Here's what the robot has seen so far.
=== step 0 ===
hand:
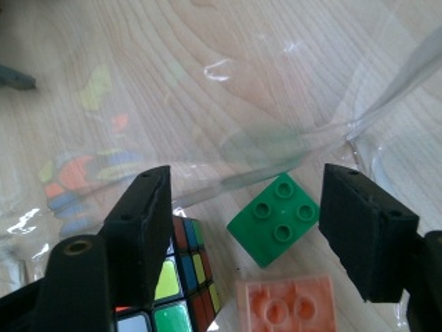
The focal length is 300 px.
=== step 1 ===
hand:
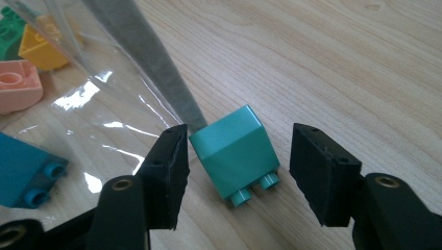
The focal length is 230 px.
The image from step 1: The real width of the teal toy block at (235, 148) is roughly 3cm.
